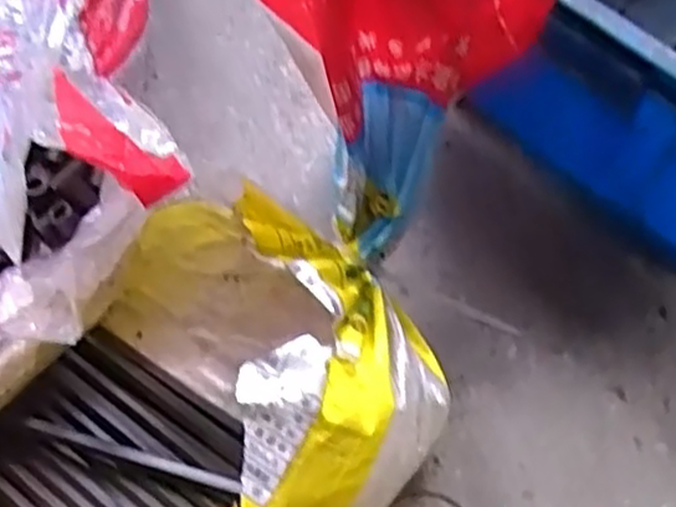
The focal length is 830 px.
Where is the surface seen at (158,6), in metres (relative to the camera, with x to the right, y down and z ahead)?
(-0.145, -0.194, 0.681)

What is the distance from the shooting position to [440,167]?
24.40 inches

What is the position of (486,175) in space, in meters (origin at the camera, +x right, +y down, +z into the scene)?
(0.107, -0.054, 0.624)

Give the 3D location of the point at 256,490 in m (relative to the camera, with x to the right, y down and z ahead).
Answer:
(-0.041, 0.119, 0.399)

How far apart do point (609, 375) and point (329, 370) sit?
22.8cm

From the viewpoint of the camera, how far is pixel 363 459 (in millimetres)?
407

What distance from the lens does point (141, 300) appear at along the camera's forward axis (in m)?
0.553

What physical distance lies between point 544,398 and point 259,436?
0.218 meters

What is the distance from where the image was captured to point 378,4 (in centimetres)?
41.3

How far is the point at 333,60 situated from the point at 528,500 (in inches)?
11.16

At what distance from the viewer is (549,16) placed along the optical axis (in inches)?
18.77

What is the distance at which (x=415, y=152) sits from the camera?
43.6cm

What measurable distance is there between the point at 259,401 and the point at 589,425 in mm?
238

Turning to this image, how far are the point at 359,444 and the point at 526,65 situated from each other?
23.9 centimetres

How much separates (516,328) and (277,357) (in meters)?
0.208

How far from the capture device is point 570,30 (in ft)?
1.587

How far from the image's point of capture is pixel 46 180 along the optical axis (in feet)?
1.877

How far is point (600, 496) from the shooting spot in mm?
505
